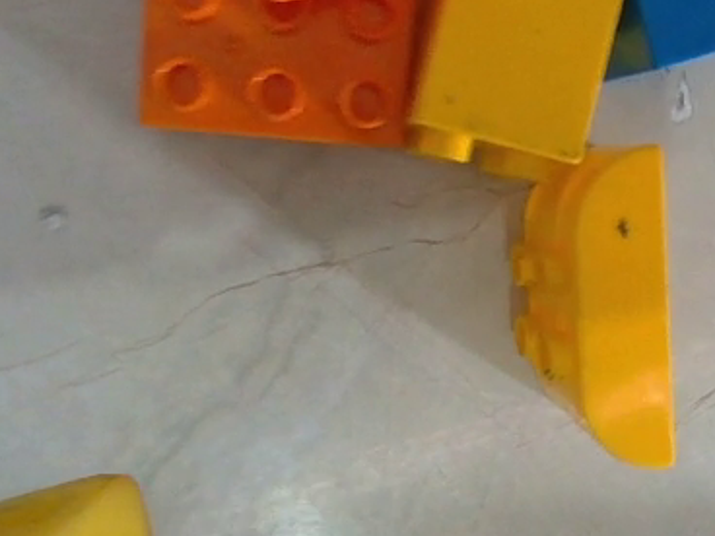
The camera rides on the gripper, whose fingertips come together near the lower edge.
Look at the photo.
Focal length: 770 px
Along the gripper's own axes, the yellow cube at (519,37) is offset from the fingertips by 0 inches right, 2 inches up and 3 inches forward.
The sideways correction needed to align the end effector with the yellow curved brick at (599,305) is 1 inch right.
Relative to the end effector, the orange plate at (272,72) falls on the left.
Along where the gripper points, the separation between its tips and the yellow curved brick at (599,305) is 2 inches.
